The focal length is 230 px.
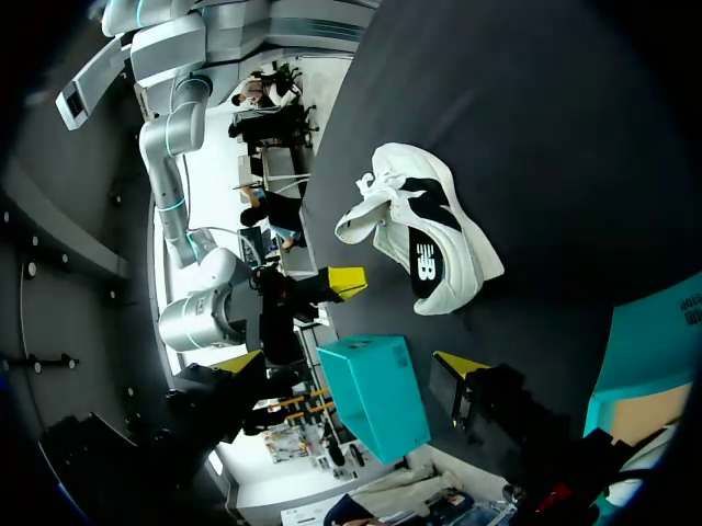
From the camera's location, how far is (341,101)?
0.516 metres

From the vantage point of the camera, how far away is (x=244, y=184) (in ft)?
10.384

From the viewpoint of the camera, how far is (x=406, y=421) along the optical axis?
1.439ft

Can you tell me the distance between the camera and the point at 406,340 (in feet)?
1.610

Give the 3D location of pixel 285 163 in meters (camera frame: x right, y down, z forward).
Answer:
(-1.114, -1.845, 3.684)

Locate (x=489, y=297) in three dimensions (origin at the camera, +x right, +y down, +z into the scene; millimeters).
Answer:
(191, 39, 272)

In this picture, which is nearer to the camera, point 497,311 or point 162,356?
point 497,311

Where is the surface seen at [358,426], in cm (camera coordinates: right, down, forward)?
(2.9, 51.3, 62.5)

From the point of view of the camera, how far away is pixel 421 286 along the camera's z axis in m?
0.267

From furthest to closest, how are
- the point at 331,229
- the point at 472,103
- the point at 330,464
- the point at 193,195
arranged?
the point at 193,195
the point at 330,464
the point at 331,229
the point at 472,103

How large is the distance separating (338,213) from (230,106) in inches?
202.52

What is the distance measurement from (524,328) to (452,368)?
239 mm

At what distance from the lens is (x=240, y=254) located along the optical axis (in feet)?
10.035

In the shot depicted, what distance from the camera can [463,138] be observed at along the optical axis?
0.248 metres

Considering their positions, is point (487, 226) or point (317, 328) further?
point (317, 328)

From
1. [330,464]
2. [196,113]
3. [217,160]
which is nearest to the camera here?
[196,113]

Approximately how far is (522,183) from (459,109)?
0.137 m

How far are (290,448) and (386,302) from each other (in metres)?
3.376

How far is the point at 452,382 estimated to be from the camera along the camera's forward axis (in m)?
0.069

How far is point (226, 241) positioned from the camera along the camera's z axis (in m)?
3.093

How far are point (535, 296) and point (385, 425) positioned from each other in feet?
1.330

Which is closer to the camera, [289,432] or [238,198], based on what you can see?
[289,432]

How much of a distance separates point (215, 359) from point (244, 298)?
124.17 inches
